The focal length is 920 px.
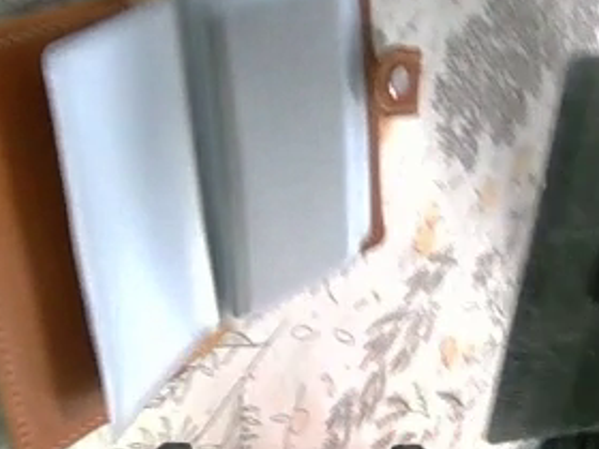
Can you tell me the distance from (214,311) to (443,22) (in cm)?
14.7

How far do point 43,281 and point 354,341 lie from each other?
0.152 meters

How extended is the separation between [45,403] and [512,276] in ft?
0.863

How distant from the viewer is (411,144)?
343mm

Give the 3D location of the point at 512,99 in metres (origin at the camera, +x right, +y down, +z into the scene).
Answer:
(0.090, -0.051, 0.395)

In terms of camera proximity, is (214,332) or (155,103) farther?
(214,332)

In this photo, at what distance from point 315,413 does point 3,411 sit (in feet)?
0.465

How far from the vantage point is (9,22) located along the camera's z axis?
0.195 meters

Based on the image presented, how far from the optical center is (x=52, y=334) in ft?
0.717

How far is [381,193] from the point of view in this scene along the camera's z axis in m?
0.334

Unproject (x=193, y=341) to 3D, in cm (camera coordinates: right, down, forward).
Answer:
(-2.9, 3.3, 25.5)

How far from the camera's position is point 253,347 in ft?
0.970

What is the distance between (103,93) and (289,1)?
0.075 m

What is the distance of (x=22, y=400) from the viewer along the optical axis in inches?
8.43

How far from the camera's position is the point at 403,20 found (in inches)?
12.70

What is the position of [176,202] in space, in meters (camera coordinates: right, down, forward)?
(-0.031, -0.005, 0.239)

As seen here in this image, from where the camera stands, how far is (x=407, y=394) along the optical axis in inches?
14.89

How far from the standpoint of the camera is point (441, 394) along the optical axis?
1.313 feet

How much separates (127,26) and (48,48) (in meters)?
0.020
